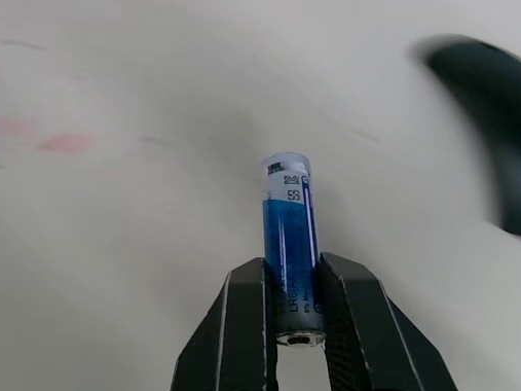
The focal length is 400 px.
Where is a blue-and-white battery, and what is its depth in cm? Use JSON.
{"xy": [291, 242], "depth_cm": 9.7}
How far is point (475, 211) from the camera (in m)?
0.172
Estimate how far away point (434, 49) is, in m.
0.208
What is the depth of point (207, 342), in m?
0.066
